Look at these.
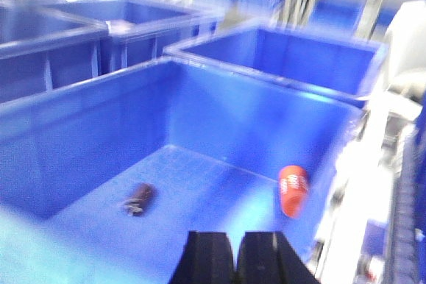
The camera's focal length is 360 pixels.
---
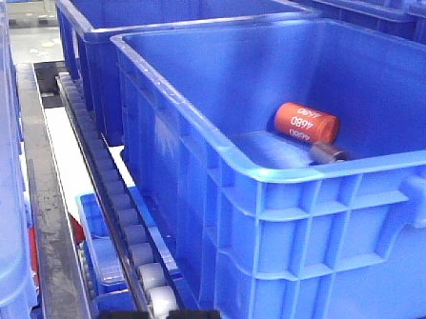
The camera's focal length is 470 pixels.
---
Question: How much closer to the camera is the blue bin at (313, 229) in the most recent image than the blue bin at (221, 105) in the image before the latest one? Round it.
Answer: 30 cm

